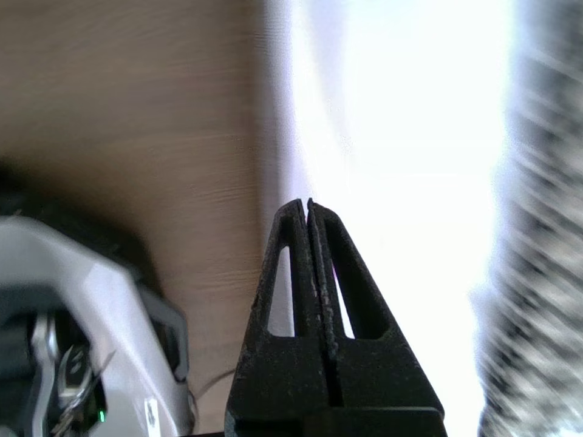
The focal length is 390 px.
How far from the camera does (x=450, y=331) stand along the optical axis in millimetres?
290

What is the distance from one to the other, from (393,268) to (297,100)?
201mm

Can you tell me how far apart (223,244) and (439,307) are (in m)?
0.626

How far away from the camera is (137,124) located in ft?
2.257

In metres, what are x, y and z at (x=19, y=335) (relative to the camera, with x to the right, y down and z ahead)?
(-0.418, 0.179, 0.566)

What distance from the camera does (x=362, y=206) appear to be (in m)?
0.314

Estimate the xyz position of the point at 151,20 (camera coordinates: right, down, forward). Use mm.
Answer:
(-231, -326, 627)

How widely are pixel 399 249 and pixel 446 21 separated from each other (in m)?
0.146

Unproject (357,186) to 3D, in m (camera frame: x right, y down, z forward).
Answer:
(0.051, -0.025, 0.317)

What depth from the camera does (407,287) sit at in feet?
0.942

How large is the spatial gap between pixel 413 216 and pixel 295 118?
0.198 metres

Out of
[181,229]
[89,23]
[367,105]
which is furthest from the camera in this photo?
[181,229]

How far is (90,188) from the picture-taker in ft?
2.335

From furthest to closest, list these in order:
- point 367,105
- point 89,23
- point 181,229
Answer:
point 181,229 → point 89,23 → point 367,105

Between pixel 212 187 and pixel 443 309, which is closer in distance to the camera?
pixel 443 309

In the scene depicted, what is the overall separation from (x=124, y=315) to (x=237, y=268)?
1.172 ft

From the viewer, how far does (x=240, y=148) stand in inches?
29.84

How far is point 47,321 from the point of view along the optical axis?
0.590 meters

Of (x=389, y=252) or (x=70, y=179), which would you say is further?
(x=70, y=179)

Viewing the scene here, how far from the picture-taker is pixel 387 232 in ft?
0.948

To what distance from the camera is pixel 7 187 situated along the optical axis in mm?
658

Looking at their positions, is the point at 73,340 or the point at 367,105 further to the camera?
the point at 73,340

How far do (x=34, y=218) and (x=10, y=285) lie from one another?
0.097 meters
